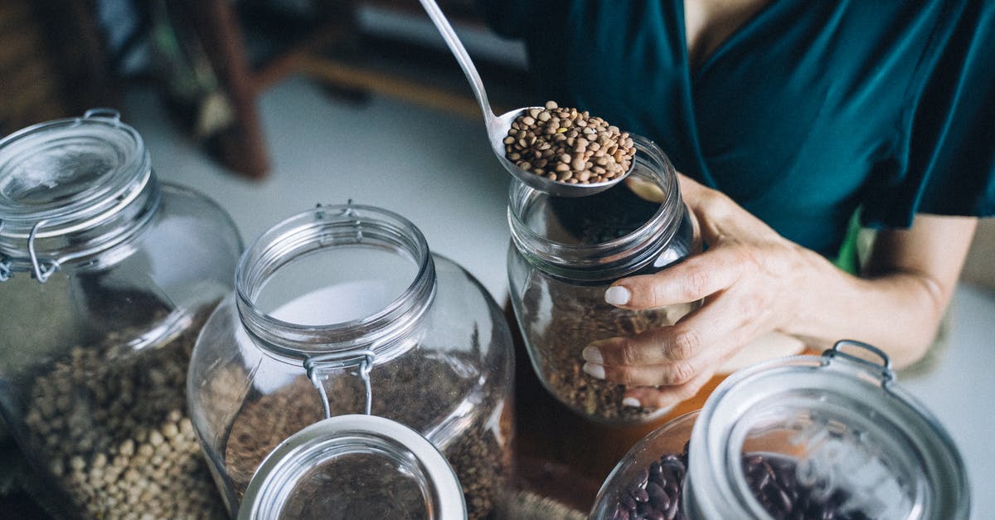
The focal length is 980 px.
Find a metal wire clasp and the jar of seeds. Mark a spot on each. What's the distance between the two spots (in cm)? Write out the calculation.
Metal wire clasp: pixel (855, 359), depth ≈ 39.7 cm
Jar of seeds: pixel (587, 269), depth ≈ 49.6 cm
Gap in the image plane ≈ 10.5 cm
Depth gap = 49.6 - 39.7 = 9.9 cm
Distance = sqrt(gap in the image plane^2 + depth gap^2) = sqrt(10.5^2 + 9.9^2) = 14.4 cm
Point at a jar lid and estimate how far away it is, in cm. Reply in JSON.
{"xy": [353, 474], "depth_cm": 40.3}
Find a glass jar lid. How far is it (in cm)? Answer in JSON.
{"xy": [822, 444], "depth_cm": 38.8}
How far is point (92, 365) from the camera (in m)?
0.525
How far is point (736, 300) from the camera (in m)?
0.546
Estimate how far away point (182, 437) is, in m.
0.520
